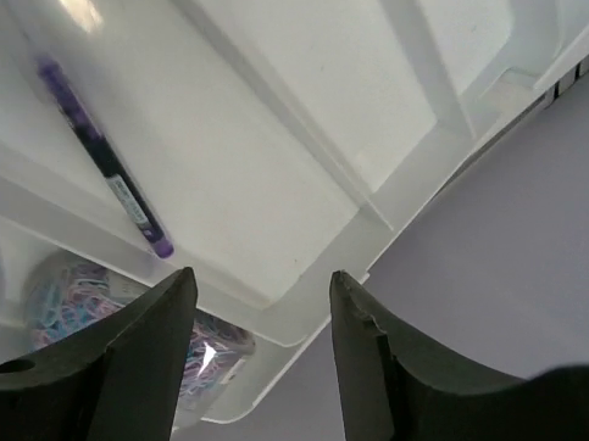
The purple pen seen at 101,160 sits 20.4 cm from the camera.
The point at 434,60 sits 27.9 cm from the camera.
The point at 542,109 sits 46.1 cm from the camera.
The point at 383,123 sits 30.3 cm from the camera.
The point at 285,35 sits 23.1 cm from the camera.
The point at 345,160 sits 30.0 cm from the camera.
